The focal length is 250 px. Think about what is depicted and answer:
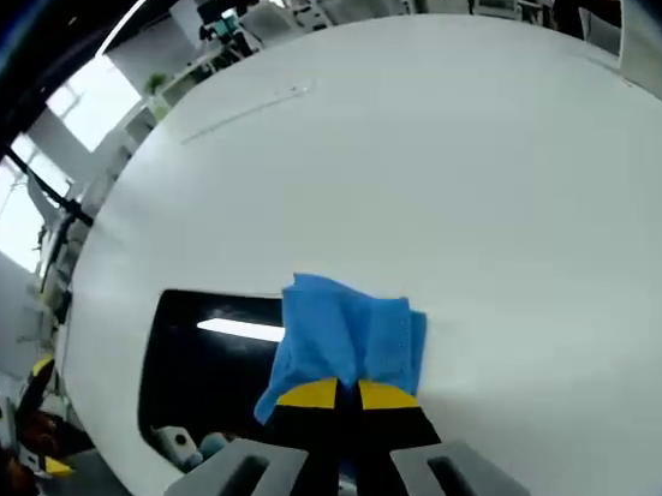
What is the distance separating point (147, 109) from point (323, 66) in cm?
460.6

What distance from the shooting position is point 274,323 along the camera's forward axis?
15.5 cm

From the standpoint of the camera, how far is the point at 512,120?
0.182 meters

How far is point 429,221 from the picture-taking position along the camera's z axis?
0.527 ft

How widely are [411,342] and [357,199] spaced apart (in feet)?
0.372

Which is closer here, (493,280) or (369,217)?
(493,280)

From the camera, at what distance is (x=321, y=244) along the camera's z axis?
180 millimetres

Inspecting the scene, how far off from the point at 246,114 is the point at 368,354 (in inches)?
15.83

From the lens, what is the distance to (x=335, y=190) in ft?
0.660

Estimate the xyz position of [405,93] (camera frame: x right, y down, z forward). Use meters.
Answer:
(0.086, -0.185, 0.249)

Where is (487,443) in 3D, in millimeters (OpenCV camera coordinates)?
(83, 102, 84)

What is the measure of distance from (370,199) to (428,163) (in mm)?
58

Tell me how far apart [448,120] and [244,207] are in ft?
0.706

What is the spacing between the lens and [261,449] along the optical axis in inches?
1.91

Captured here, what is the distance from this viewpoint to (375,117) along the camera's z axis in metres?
0.238

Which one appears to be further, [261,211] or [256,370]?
[261,211]

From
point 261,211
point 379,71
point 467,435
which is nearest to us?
point 467,435

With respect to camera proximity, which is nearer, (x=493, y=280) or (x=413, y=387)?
(x=413, y=387)

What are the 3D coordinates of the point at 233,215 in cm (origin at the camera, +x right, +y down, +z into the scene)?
(-9.4, -3.2, 23.2)

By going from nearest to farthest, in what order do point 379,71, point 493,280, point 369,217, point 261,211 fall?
point 493,280
point 369,217
point 261,211
point 379,71

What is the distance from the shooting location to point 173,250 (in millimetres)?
246

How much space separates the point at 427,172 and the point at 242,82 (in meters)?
0.571

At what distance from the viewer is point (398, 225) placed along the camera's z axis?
0.167 meters
